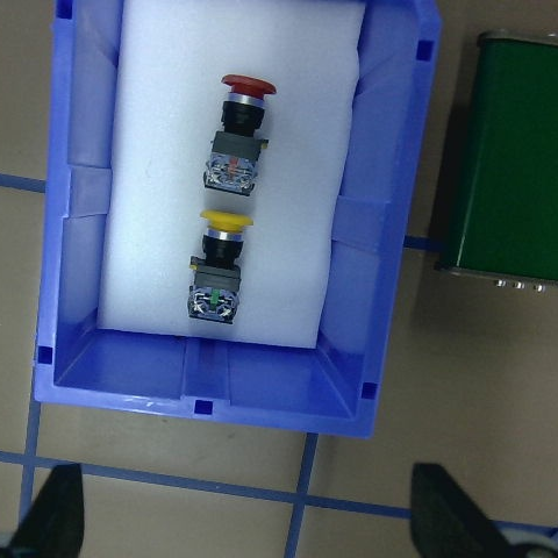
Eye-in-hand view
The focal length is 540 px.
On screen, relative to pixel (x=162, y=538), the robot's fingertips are higher.
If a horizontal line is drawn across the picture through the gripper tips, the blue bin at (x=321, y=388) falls above it.
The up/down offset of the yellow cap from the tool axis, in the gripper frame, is 7.4 cm up.
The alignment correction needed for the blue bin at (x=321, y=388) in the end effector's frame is 6.2 cm right and 3.9 cm down.
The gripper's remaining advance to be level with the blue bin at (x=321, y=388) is 20.3 cm.
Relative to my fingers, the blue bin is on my right.
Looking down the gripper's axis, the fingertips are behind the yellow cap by 22.5 cm.
